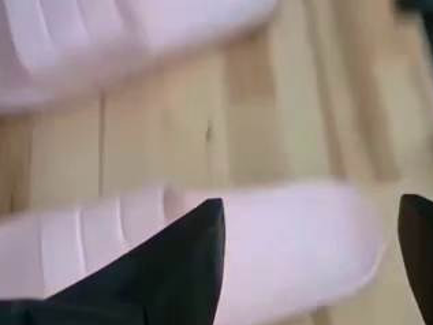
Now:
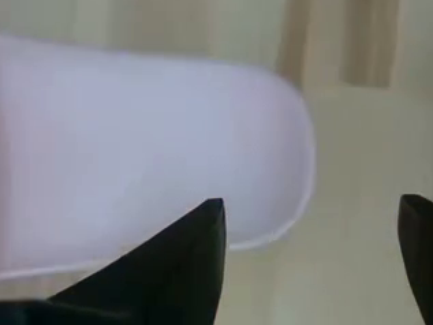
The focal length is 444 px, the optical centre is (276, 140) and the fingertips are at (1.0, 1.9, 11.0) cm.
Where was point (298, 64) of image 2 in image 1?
[344, 176]
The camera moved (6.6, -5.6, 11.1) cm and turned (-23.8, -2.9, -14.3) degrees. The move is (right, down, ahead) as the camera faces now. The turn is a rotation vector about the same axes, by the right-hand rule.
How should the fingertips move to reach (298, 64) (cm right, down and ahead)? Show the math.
In image 1: (344, 176)
Lens distortion: small
With the camera's turn undone = (344, 176) rotated by (23.8, 2.9, 14.3) degrees = (383, 7)
Shift in x = 383 − 298 = 85 px
Pixels from centre = 383 − 276 = 107 px
Depth = (focal length × move right − pixels from centre × move ahead) ÷ shift = (444 × 6.6 − 107 × 11.1) ÷ 85 = (2930.4 − 1187.7) ÷ 85 = 1742.7 ÷ 85 = 20.5 cm
Right of the camera = (x − centre x) × depth ÷ focal length = (298 − 276) × 20.5 ÷ 444 = 1.0 cm
Down from the camera = (y − centre y) × depth ÷ focal length = (64 − 140) × 20.5 ÷ 444 = -3.5 cm
From the fingertips = (right, down, depth) − fingertips = (1.0, -3.5, 20.5) − (1.0, 1.9, 11.0) = (0.0, -5.4, 9.5) cm
Is that point where the fingertips would close? no
